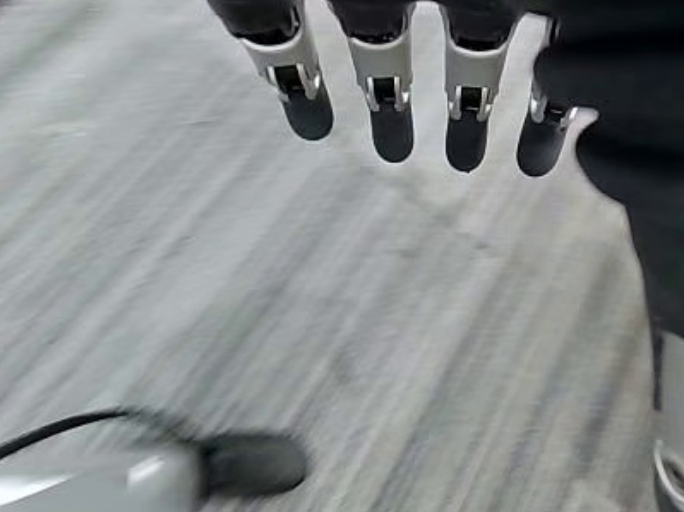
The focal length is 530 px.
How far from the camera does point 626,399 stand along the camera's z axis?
652 mm

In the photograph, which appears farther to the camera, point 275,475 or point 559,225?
point 559,225

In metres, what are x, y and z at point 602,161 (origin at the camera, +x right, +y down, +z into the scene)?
(0.030, -0.011, 0.059)

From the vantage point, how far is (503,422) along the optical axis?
2.017ft

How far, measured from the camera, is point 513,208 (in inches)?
28.17

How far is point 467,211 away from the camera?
700 mm

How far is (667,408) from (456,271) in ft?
1.993

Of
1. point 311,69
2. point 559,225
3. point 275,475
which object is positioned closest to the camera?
point 311,69

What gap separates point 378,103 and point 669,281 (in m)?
0.134

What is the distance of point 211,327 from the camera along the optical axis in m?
0.601

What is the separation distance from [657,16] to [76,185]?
2.170 feet

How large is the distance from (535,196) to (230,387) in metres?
0.473

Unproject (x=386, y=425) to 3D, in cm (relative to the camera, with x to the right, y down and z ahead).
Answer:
(5.1, 19.3, 59.4)

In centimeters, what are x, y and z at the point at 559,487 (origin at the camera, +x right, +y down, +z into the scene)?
(26.3, 28.1, 60.0)

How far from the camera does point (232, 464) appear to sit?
1.801 ft

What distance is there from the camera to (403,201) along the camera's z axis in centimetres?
68.9

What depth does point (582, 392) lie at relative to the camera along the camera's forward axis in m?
0.644

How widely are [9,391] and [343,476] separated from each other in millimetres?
330

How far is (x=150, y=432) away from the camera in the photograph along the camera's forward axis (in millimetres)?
559

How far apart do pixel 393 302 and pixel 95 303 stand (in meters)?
0.314

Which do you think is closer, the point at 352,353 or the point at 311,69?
the point at 311,69

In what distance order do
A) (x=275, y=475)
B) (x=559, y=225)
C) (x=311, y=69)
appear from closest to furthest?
(x=311, y=69) < (x=275, y=475) < (x=559, y=225)

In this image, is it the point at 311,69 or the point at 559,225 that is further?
the point at 559,225
